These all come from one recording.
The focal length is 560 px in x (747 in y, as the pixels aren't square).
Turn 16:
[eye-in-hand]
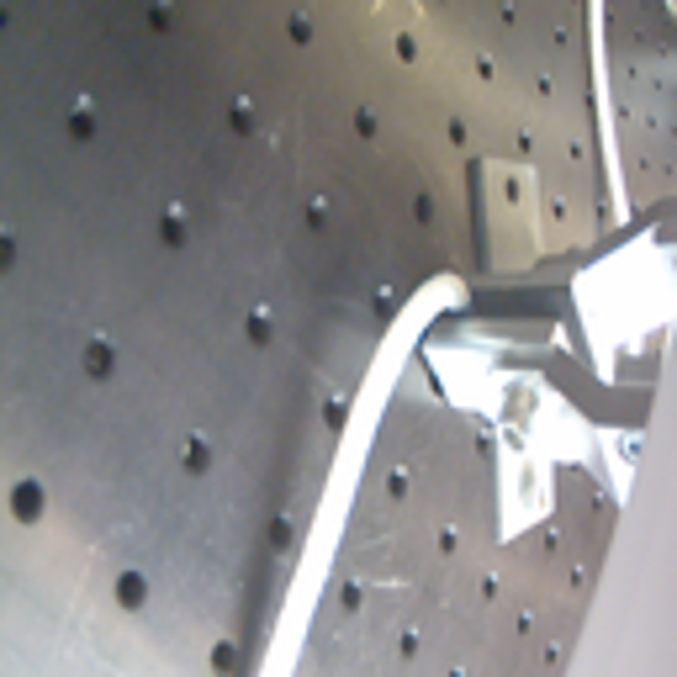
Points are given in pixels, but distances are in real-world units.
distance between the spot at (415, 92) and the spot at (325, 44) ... 3.0 centimetres
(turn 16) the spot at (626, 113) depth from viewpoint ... 23.2 centimetres
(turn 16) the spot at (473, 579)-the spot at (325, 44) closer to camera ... the spot at (325, 44)
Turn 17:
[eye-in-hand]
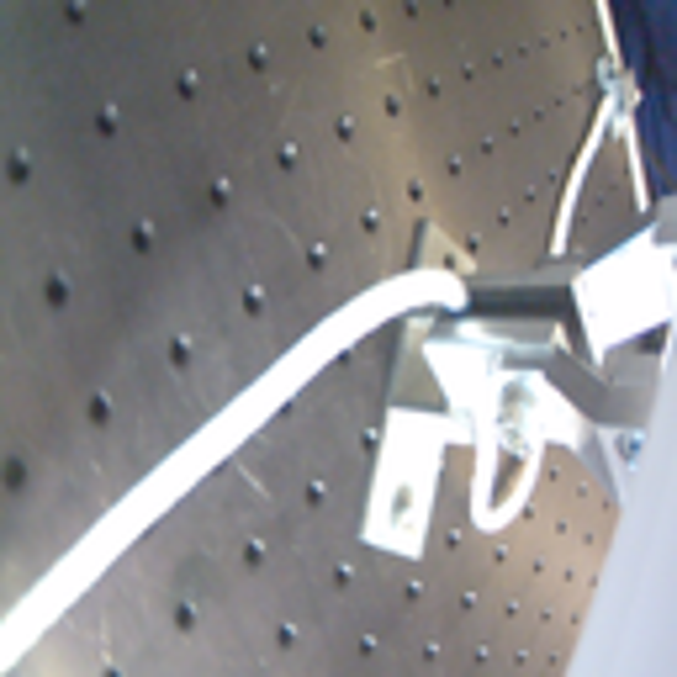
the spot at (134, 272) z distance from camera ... 13.6 centimetres
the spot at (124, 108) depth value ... 13.4 centimetres
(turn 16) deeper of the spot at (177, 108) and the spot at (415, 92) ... the spot at (415, 92)
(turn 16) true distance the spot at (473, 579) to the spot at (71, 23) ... 14.9 centimetres
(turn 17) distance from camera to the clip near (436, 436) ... 19.7 centimetres
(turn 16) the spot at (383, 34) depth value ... 14.2 centimetres
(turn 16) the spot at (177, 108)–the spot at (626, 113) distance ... 21.3 centimetres
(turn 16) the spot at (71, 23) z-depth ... 9.5 centimetres
